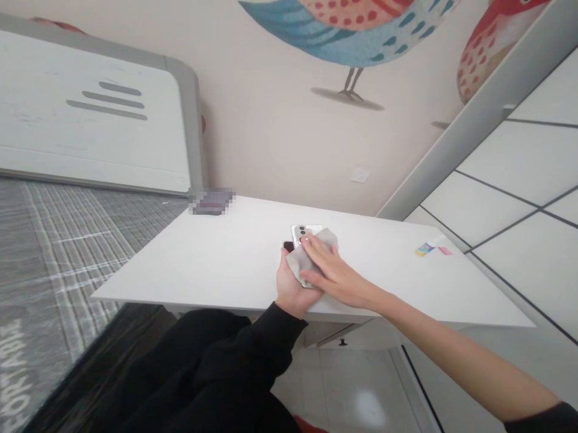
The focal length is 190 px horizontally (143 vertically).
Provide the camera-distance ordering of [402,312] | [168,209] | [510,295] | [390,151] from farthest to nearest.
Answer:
1. [390,151]
2. [168,209]
3. [510,295]
4. [402,312]

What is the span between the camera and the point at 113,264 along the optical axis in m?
0.570

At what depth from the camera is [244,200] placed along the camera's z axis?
0.641 m

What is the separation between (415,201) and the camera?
2.991ft

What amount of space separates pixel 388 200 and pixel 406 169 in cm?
23.5

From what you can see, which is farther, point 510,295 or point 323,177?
point 323,177

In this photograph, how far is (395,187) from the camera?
1007mm

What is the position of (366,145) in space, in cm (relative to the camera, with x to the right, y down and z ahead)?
(37.7, -45.5, 90.1)

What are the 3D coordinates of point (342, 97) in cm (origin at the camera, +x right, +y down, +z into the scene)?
(21.2, -62.0, 74.7)

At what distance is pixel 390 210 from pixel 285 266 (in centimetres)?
92.2

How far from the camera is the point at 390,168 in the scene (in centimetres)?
95.9

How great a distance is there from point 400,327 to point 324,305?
0.149 meters

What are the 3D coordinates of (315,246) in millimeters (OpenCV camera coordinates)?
(49, 72, 338)

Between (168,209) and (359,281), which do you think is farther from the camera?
(168,209)

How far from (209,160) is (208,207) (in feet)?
1.655

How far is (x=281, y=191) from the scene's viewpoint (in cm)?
105.8

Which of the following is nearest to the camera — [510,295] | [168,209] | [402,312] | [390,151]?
[402,312]

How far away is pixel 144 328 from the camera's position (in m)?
0.481

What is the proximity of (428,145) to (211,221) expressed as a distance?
3.458ft

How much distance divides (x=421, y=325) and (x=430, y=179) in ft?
2.879

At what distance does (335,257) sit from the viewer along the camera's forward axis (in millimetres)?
328

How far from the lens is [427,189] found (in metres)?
0.850

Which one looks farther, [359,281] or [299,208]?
[299,208]
